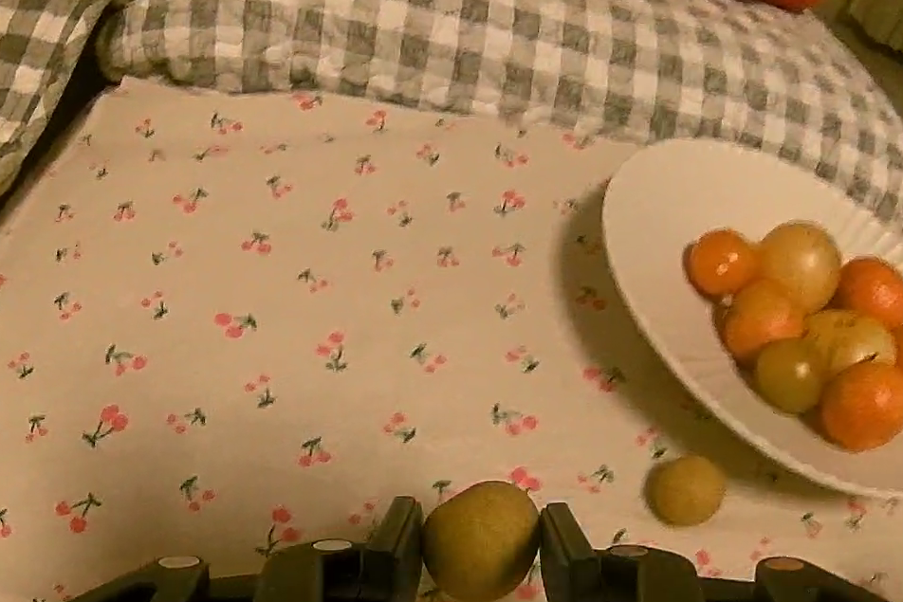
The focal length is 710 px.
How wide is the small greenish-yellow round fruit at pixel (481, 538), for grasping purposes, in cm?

2.6 cm

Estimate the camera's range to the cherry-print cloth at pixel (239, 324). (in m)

0.272 m

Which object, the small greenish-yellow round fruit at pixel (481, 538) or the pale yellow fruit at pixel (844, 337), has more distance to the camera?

the pale yellow fruit

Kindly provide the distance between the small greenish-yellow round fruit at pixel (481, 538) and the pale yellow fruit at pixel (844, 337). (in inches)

8.4 in

